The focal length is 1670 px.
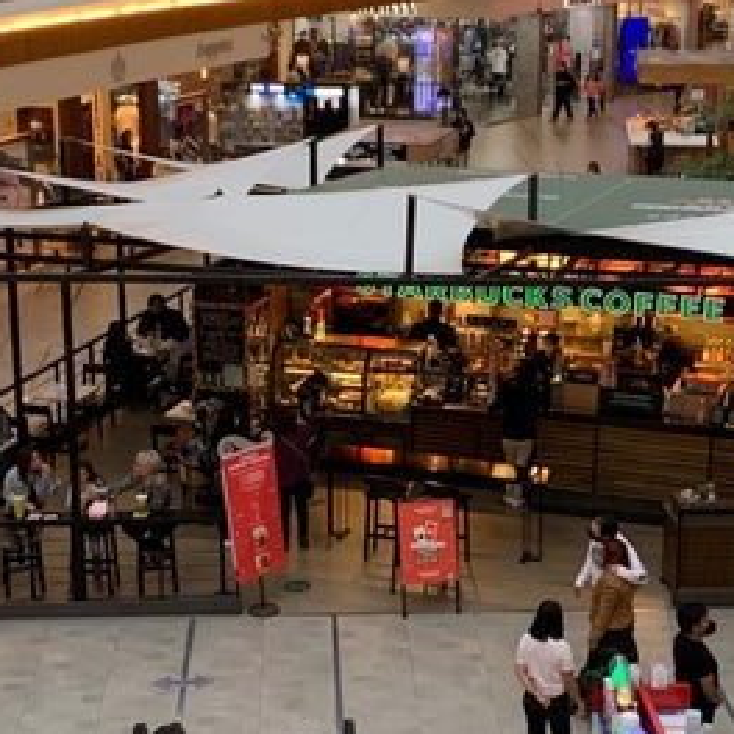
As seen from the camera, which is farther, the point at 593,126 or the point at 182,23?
the point at 593,126

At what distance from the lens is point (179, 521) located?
12364 mm

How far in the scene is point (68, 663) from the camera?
1148 cm

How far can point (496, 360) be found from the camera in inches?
612

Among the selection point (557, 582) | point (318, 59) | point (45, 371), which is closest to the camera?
point (557, 582)

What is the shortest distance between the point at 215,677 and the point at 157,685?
396 mm

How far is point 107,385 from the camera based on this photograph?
55.3ft

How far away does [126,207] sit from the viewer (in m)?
12.2

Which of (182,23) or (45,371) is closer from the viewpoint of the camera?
(45,371)

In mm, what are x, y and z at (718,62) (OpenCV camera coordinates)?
(5309, -4595, 25293)

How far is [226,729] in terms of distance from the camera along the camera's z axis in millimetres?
10519

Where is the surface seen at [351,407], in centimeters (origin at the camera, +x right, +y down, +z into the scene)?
(-14, 37, 1538)

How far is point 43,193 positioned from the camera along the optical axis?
22221 millimetres

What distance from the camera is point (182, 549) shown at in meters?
13.7

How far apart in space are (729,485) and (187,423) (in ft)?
15.6

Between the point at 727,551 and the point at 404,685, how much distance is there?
2.85m

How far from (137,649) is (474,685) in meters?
2.39

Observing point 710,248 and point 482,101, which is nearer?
point 710,248

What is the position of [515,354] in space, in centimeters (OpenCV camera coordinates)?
(139, -12, 1567)

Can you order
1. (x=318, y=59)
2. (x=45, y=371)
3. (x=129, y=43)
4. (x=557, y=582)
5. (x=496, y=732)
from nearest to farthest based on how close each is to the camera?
(x=496, y=732), (x=557, y=582), (x=45, y=371), (x=129, y=43), (x=318, y=59)

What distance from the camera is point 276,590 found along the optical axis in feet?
41.9

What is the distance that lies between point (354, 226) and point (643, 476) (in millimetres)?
3976

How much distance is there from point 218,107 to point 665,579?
1883cm
